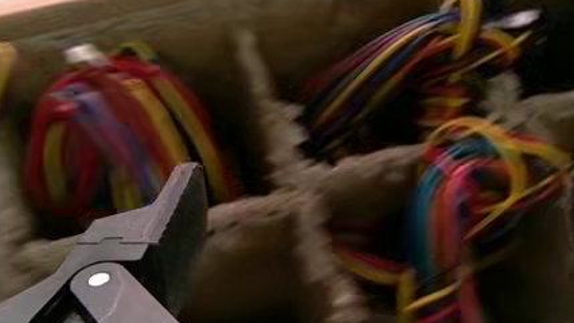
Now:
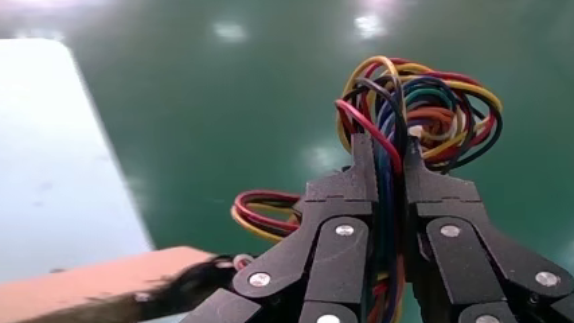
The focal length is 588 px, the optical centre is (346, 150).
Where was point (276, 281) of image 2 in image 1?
on the gripper
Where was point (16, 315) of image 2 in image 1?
out of view
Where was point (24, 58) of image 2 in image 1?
out of view
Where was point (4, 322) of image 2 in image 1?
out of view
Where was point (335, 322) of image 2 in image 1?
on the gripper
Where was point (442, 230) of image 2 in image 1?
on the gripper
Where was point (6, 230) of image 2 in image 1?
out of view
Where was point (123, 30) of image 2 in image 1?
out of view
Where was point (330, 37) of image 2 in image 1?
out of view
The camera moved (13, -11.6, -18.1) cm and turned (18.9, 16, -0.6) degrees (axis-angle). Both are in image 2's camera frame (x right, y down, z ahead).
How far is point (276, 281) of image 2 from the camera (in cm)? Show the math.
Same point in image 1: it moves with the camera, so can't triangulate
Estimated depth ≈ 10.0 cm
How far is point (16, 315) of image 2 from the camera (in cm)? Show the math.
Same point in image 1: out of view, so can't triangulate
Estimated depth ≈ 40.4 cm
